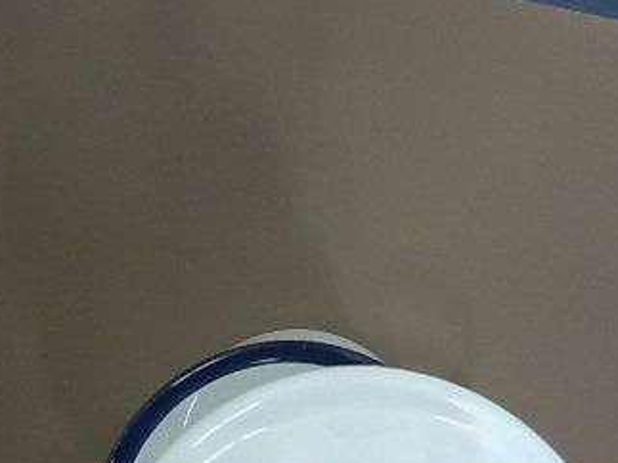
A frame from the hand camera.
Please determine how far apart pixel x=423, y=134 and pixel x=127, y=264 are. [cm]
I'd say 12.8 centimeters.

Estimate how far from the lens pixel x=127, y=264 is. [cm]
About 35.1 centimeters.

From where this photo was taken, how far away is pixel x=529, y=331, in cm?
35.0 centimeters.

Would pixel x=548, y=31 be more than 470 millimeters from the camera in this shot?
No.

